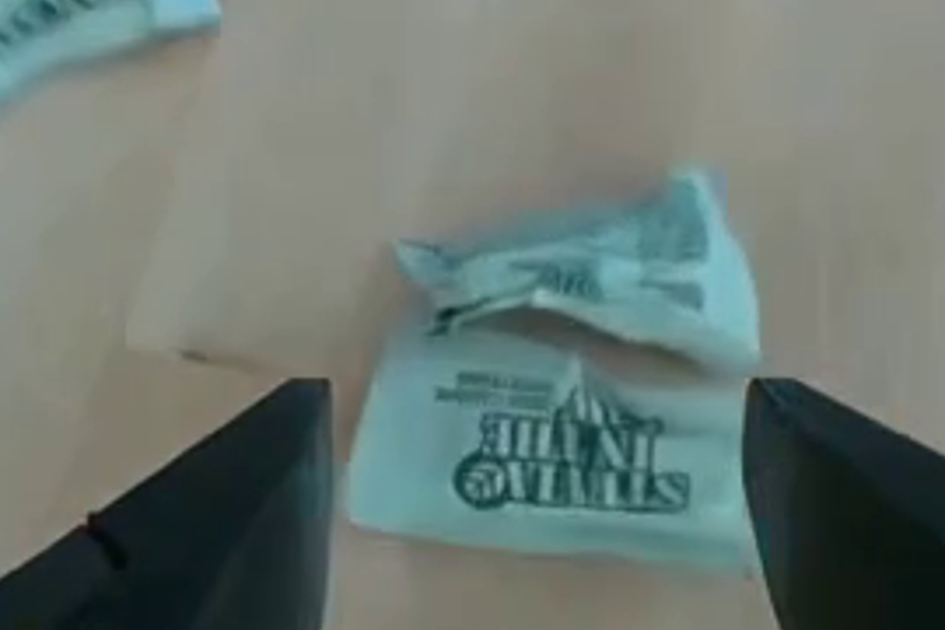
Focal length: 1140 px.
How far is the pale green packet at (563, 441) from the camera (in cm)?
16.3
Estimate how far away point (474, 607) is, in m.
0.162
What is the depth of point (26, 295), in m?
0.180
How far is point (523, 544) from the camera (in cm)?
16.4
